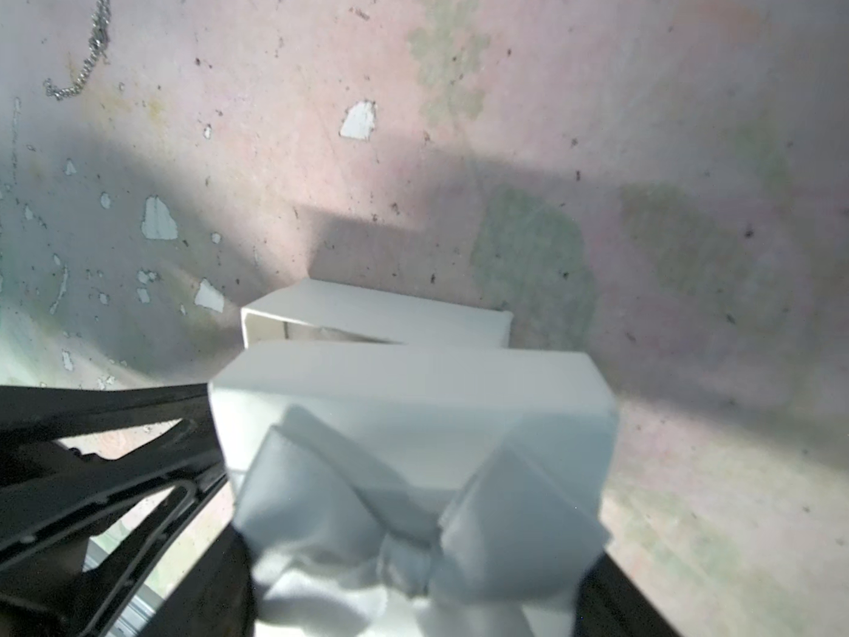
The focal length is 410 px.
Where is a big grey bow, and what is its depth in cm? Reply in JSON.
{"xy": [515, 547], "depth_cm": 6.3}
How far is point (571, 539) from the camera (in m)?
0.062
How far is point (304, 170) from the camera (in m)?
0.134
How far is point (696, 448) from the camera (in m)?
0.109
